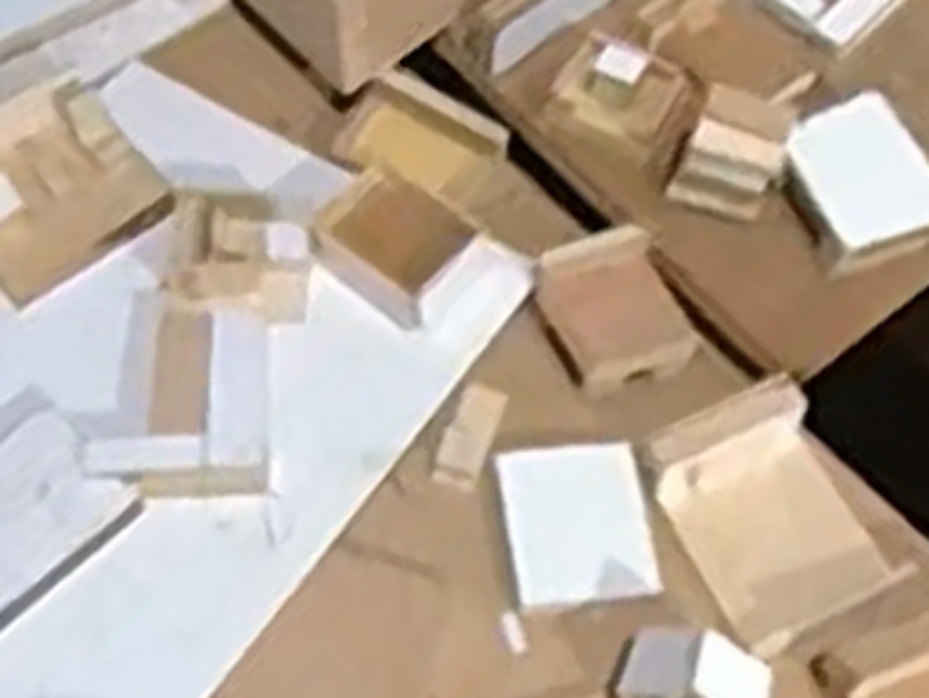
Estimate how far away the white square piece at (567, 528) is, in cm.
81.7
